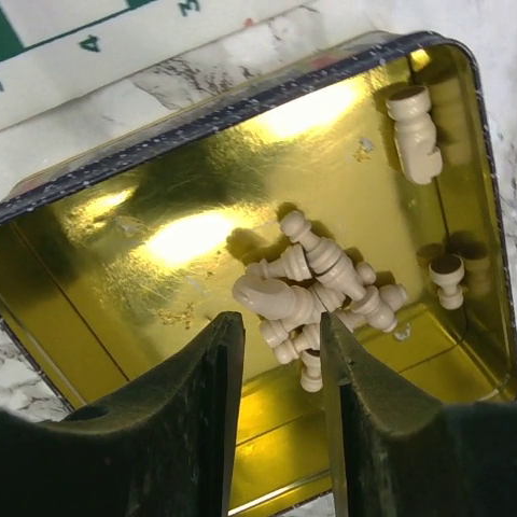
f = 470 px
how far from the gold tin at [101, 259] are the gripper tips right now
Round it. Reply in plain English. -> Measured from the fingertips, the gold tin is 0.09 m away.
